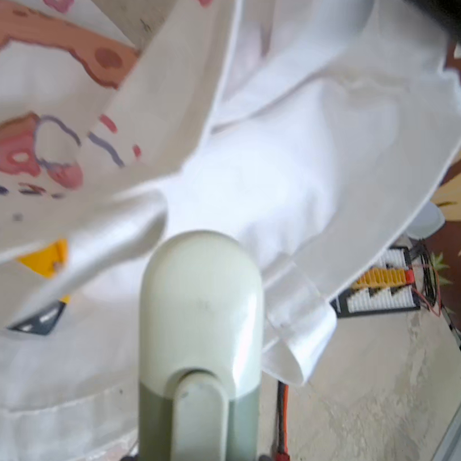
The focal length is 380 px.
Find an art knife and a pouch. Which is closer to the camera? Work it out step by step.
Art knife: pixel (201, 308), depth ~ 7.9 cm
Pouch: pixel (295, 166), depth ~ 17.2 cm
Compare the depths: 7.9 < 17.2
Closer to the camera: art knife
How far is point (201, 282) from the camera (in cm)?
8.0
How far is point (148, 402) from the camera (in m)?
0.081
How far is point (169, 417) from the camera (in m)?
0.079
